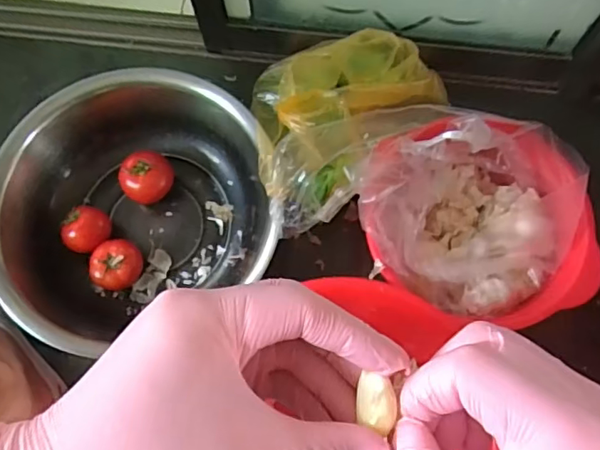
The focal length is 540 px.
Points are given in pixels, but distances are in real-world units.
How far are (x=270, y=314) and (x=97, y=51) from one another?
2.740ft

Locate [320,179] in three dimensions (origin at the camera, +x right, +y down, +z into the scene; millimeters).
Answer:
(26, -57, 681)

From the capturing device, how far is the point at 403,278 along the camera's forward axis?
25.43 inches

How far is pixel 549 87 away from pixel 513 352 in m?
0.738

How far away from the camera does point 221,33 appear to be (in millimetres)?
805

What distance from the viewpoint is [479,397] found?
184 millimetres

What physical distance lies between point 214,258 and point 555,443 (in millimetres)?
625

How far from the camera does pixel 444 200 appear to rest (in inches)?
28.51

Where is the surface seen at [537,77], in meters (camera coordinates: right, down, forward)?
(0.358, -0.222, 0.811)

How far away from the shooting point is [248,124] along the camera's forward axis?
0.694 meters

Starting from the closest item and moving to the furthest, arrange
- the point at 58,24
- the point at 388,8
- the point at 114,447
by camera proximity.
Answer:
1. the point at 114,447
2. the point at 388,8
3. the point at 58,24

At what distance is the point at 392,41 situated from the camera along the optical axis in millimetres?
696

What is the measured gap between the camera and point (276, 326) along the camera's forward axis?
19.5 cm

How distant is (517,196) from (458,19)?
0.841 feet

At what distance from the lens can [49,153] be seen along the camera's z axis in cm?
72.4

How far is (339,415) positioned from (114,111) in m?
0.656

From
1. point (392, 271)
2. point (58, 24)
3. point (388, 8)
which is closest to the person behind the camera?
point (392, 271)

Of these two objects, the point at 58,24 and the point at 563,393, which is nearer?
the point at 563,393

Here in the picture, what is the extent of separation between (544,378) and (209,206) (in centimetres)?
64.2

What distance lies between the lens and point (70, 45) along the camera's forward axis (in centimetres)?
89.6

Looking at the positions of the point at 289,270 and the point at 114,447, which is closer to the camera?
the point at 114,447

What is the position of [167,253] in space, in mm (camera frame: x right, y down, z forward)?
(-185, 40, 753)

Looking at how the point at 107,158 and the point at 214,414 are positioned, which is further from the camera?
the point at 107,158
